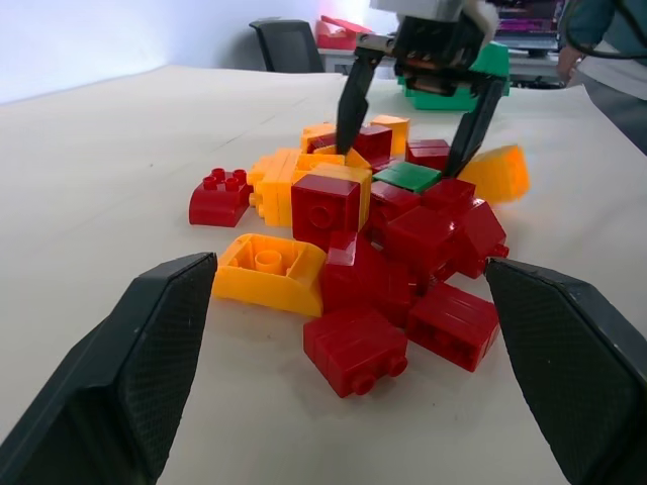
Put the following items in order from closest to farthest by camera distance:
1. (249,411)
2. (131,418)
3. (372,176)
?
(131,418) → (249,411) → (372,176)

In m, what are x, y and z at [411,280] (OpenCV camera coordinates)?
(0.043, 0.018, 0.193)

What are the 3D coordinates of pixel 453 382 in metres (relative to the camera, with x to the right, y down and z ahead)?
(0.052, 0.056, 0.158)

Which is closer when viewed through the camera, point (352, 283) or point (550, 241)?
point (352, 283)

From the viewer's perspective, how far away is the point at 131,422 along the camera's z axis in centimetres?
6.1

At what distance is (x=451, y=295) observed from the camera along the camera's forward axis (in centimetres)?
18.2

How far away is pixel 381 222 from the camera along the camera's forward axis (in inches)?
9.08

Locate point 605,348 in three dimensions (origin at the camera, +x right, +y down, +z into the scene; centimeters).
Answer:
(4.5, 1.7, 6.2)

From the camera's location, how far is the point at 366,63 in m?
0.26

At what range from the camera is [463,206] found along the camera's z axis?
0.23 m

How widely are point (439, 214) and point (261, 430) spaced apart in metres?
0.14

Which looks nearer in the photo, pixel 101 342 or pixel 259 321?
pixel 101 342

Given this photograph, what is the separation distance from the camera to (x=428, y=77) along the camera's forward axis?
9.96 inches

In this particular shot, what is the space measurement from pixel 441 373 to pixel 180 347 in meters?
0.12

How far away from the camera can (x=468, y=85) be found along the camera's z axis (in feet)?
0.81

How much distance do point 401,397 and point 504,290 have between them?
77 millimetres

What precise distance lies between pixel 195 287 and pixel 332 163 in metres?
0.20

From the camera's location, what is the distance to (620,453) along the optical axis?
0.199 feet

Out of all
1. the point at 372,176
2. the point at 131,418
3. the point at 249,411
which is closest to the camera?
the point at 131,418

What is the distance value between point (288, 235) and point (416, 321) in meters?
0.11

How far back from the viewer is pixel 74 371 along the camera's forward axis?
0.06 meters

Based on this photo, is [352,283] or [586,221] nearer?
[352,283]

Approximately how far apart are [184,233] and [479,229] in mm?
178
